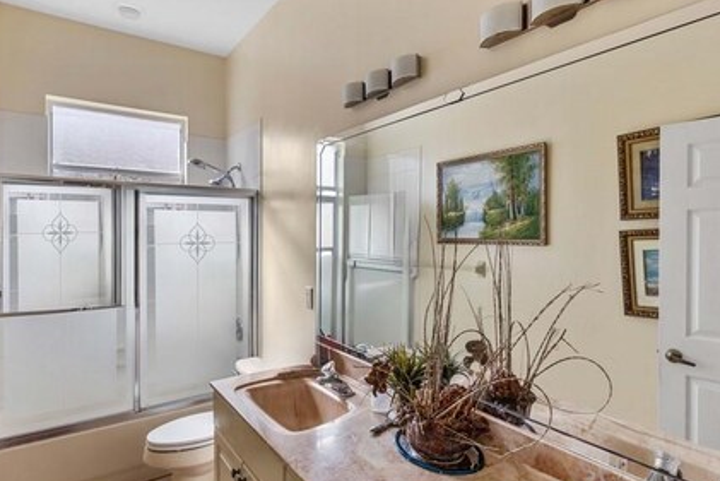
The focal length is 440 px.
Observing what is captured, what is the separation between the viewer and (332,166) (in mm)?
2085

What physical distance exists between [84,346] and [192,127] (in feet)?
5.39

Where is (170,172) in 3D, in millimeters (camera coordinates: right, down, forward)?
(-1381, -499, 3210)

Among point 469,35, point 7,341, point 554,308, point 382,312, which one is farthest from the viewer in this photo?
point 7,341

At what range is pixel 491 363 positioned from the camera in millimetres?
1250

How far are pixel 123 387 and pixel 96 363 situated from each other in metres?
0.21

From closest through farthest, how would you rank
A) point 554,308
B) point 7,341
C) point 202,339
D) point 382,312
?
point 554,308 < point 382,312 < point 7,341 < point 202,339

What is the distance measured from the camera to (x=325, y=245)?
2130 millimetres

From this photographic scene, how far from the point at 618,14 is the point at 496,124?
1.31 feet

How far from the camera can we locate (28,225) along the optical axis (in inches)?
93.1

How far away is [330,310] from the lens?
6.82 feet

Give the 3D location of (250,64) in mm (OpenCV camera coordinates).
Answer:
(-723, -1169, 2911)

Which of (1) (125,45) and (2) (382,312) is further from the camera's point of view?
(1) (125,45)

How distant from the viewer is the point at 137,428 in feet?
8.42

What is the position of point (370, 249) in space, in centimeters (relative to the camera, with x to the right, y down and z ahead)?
(5, 4, 187)

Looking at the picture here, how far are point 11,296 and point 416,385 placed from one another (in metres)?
2.23

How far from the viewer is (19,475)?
7.36 feet

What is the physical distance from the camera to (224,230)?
2882 millimetres

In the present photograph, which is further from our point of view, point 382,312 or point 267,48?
point 267,48

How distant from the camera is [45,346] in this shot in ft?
7.85

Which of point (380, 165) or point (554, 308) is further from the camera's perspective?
point (380, 165)

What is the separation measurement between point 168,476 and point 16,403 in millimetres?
911

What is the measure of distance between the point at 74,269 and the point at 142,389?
0.80m
